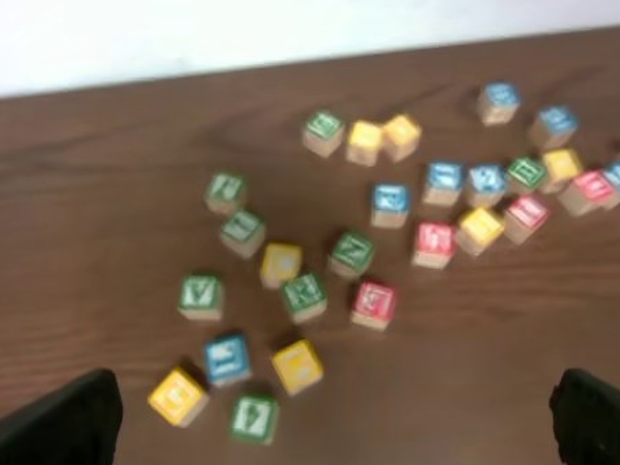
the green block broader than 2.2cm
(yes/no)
yes

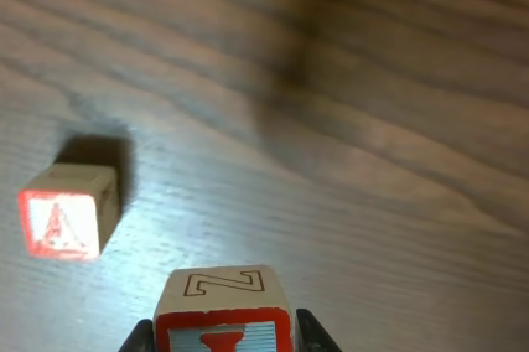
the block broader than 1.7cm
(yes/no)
yes

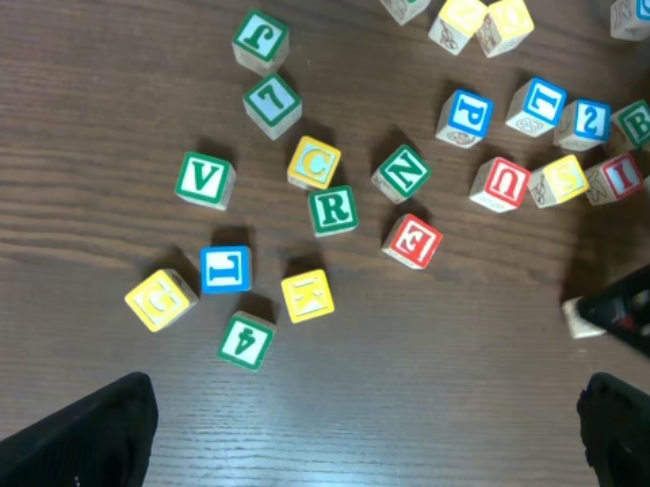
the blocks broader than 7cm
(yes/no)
no

